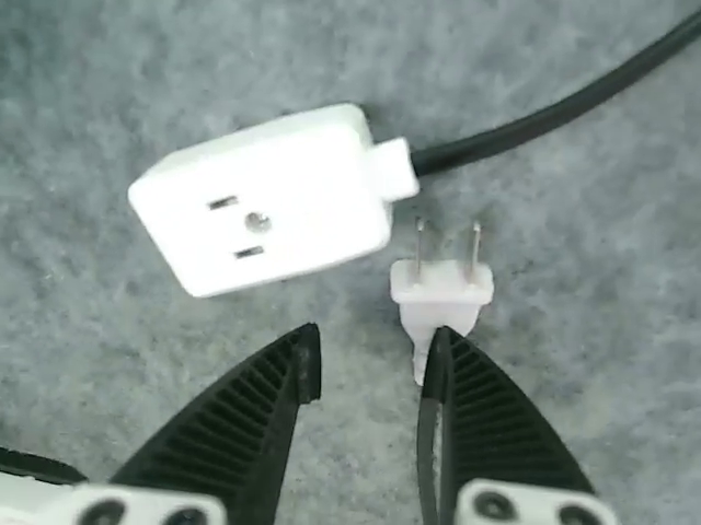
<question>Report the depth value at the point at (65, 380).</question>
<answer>0.166 meters</answer>
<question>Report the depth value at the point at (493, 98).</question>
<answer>0.103 meters</answer>
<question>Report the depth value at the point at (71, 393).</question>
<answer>0.169 meters</answer>
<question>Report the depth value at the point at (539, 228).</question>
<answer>0.116 meters</answer>
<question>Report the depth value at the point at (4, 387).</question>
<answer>0.173 meters</answer>
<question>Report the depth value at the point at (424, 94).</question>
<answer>0.104 meters</answer>
